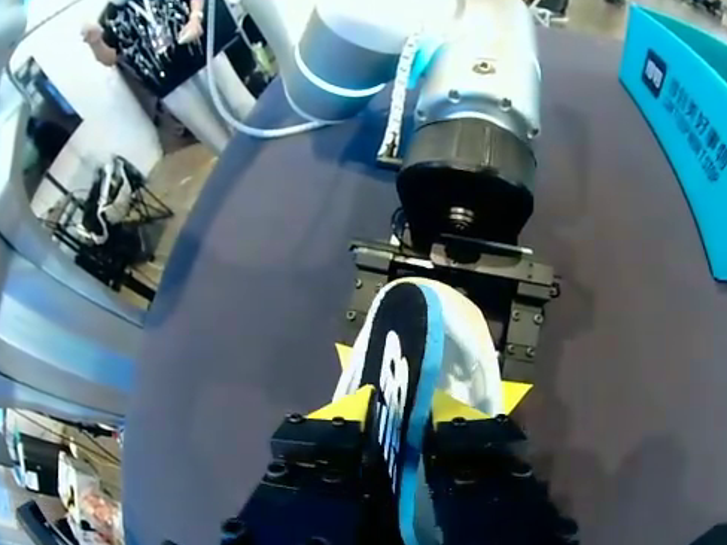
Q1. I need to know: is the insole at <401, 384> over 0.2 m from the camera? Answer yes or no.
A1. no

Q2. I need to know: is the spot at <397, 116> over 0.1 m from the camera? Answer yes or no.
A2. yes

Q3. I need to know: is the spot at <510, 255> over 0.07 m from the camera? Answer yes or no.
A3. yes

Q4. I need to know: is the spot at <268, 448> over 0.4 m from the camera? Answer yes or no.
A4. no

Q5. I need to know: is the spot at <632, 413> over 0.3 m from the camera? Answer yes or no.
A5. no

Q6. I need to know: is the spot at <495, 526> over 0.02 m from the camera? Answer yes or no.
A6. yes

